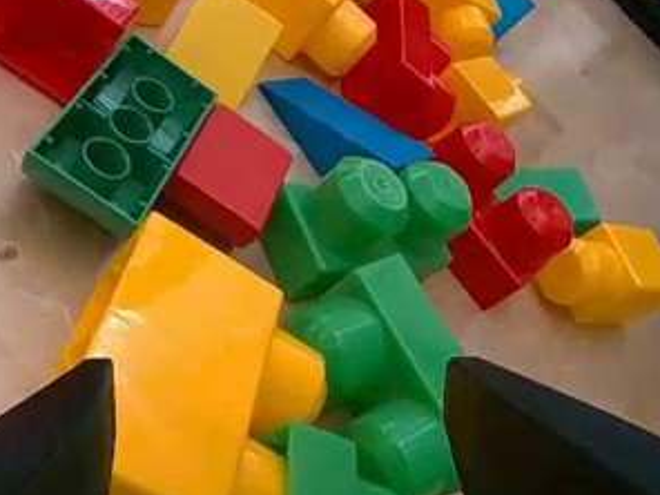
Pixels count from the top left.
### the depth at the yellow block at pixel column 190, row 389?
Roughly 0.144 metres.

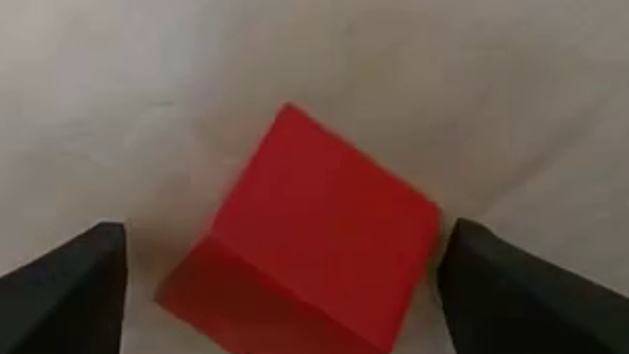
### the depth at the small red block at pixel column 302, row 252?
Roughly 0.096 metres.

